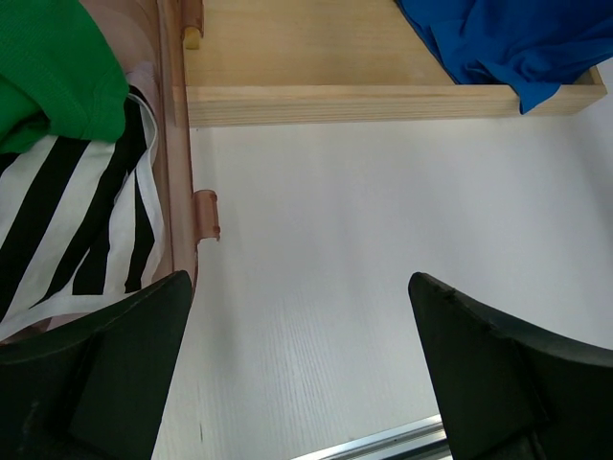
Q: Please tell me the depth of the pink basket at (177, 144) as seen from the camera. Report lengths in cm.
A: 29.3 cm
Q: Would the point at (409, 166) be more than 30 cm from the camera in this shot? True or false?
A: true
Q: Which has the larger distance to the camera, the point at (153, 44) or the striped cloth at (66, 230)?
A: the point at (153, 44)
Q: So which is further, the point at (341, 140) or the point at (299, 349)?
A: the point at (341, 140)
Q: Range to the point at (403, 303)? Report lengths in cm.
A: 40.9 cm
